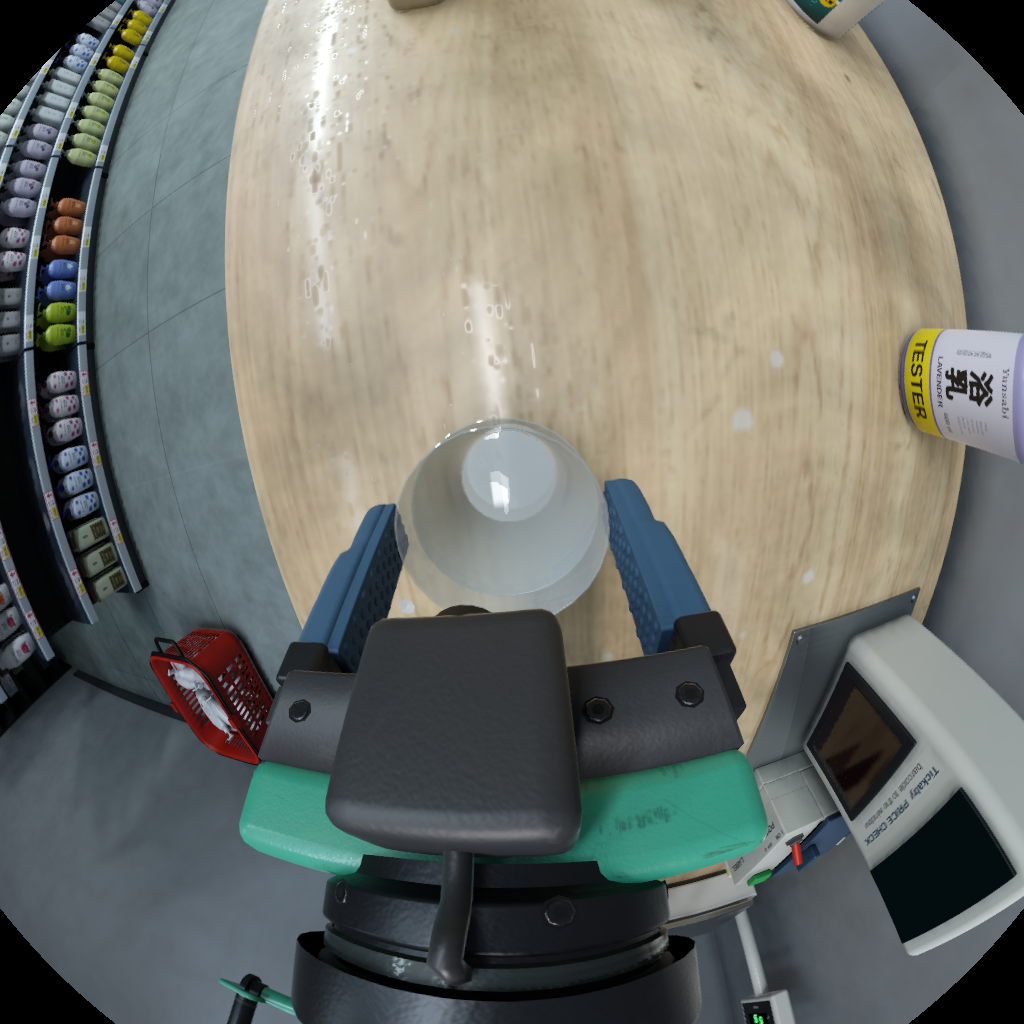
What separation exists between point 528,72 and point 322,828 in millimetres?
328

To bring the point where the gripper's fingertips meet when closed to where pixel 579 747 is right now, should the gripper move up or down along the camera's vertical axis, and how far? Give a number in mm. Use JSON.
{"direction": "down", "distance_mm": 32}

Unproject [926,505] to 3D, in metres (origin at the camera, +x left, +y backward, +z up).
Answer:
(-0.375, -0.209, 0.006)

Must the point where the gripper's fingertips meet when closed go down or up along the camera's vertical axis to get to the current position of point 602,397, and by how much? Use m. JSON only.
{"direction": "up", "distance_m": 0.062}

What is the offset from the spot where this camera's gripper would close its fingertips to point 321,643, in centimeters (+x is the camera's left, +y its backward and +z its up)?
(3.8, 5.3, -2.8)

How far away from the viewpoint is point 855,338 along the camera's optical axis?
0.572ft

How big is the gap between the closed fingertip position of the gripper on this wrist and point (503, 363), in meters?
0.103

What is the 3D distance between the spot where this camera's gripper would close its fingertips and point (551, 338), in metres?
0.113

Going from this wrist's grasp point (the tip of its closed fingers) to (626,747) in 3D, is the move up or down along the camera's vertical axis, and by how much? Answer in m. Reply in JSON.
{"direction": "down", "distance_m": 0.032}

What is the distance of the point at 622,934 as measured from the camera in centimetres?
2.3

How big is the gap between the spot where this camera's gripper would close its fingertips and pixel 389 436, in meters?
0.112

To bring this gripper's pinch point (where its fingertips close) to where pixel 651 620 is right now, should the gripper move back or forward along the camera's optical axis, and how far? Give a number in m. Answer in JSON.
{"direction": "back", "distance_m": 0.050}

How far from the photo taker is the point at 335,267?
0.176 meters

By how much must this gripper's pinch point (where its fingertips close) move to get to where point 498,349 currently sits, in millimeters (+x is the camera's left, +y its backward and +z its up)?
(4, -64, 86)

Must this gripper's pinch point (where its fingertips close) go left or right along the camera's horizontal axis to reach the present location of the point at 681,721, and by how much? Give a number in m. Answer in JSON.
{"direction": "right", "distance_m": 0.028}

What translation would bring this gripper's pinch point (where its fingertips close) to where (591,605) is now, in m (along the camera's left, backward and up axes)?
(-0.054, -0.113, -0.059)

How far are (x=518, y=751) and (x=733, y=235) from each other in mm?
260

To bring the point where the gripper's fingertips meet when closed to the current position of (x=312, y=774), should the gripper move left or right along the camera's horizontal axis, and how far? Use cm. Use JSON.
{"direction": "left", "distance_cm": 2.7}

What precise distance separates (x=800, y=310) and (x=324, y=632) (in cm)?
28.6

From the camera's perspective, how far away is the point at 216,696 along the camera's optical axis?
1079 mm
